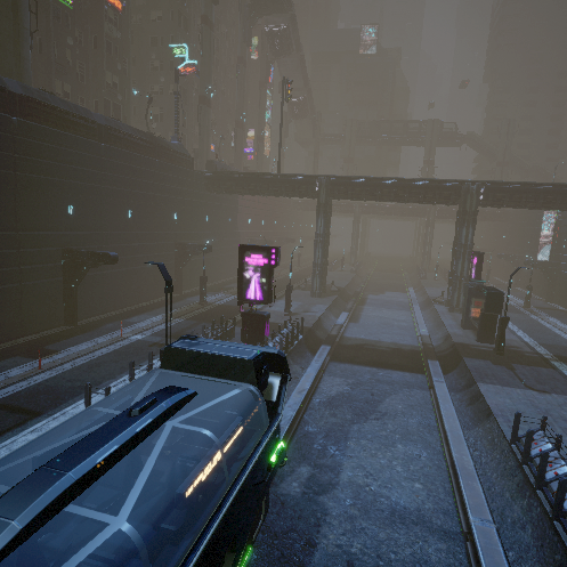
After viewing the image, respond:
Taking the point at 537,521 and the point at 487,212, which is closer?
the point at 537,521

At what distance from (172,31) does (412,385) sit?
170 ft

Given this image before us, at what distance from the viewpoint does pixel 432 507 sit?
1122 cm

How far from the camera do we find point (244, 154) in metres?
71.8

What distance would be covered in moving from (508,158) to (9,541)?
278 feet

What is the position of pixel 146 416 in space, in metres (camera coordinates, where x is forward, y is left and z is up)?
(5.36, 1.94, -1.91)

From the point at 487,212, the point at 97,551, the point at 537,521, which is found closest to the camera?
the point at 97,551

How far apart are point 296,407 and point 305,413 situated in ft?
4.10

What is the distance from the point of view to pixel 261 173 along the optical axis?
36.9 m

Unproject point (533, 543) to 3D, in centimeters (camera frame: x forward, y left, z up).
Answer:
(942, -669, -695)

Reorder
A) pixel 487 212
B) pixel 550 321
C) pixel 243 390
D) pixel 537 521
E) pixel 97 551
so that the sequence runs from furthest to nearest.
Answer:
pixel 487 212, pixel 550 321, pixel 537 521, pixel 243 390, pixel 97 551

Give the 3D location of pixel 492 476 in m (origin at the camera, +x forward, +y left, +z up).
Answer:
(12.31, -7.27, -6.69)

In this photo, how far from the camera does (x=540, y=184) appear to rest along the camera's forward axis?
98.6ft

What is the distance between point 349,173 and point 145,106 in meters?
43.1

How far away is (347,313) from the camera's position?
33.1 meters

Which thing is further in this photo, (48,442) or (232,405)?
(48,442)

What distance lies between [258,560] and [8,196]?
2112 cm

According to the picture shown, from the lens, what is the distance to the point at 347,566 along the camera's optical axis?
30.2 ft

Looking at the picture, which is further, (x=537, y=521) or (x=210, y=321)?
(x=210, y=321)

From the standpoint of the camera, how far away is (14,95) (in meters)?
20.1

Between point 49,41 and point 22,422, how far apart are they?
33.1m

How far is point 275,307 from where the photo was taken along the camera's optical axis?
106 feet

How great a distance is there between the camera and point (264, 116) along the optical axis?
64770 millimetres
